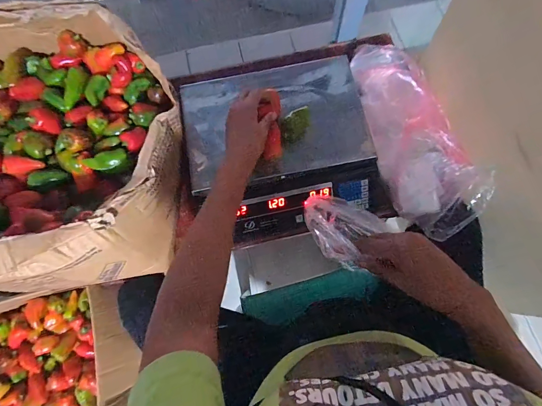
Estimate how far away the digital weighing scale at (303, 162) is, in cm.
57.8
